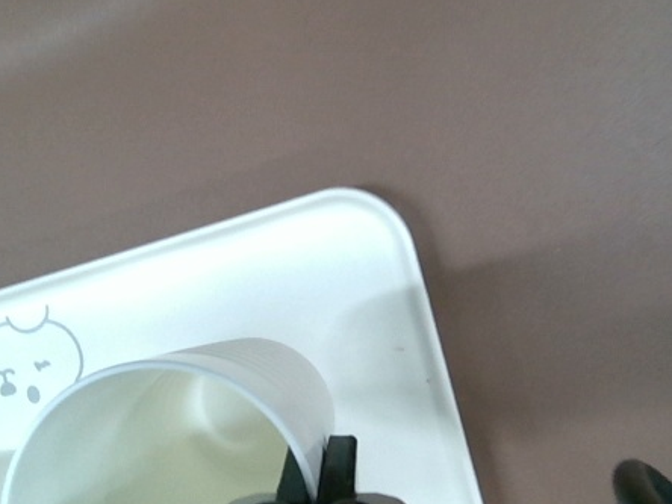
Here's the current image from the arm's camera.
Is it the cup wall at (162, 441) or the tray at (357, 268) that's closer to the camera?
cup wall

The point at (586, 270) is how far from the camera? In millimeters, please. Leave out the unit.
244

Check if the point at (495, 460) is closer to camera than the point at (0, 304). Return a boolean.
true

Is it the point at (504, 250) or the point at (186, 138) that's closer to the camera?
point at (504, 250)

